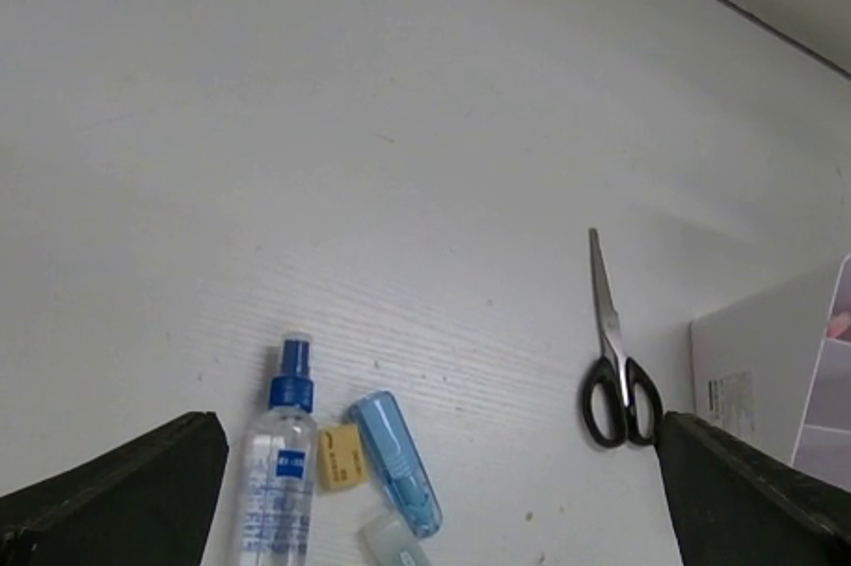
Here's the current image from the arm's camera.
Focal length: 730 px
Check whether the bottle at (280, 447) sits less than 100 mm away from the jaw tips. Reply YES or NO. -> NO.
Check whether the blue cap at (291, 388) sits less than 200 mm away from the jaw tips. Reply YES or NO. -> NO.
